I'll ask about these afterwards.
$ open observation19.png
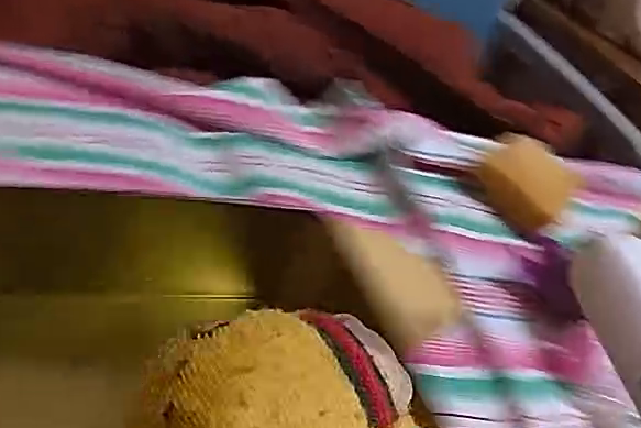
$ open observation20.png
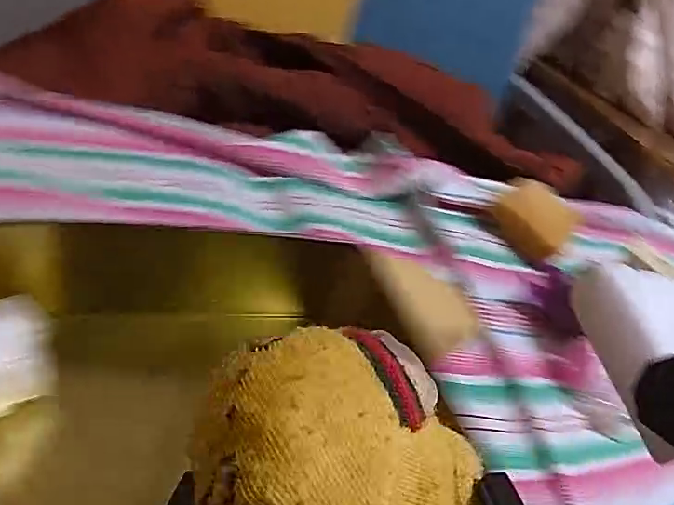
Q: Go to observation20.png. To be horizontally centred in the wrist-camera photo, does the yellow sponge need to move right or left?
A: left
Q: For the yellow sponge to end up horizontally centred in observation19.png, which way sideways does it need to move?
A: left
